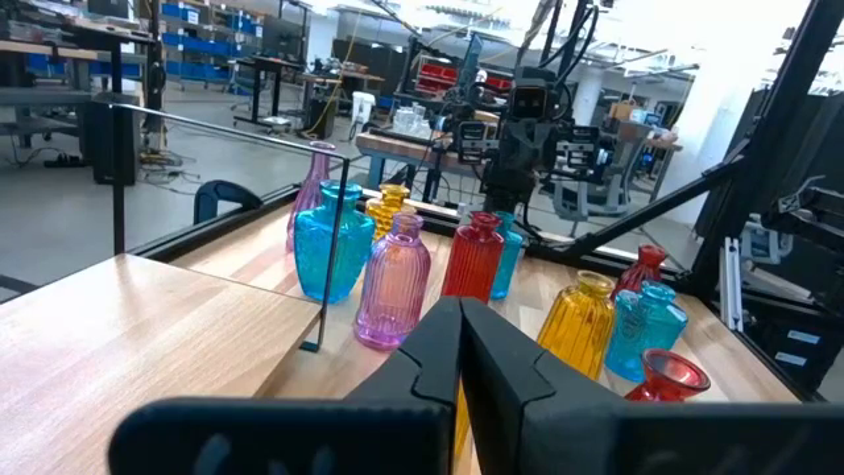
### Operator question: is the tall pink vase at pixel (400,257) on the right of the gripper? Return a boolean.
false

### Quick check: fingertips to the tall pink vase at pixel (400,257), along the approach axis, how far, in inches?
Approx. 10.5 inches.

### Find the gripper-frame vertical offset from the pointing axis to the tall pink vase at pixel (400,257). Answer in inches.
Down 3.7 inches.

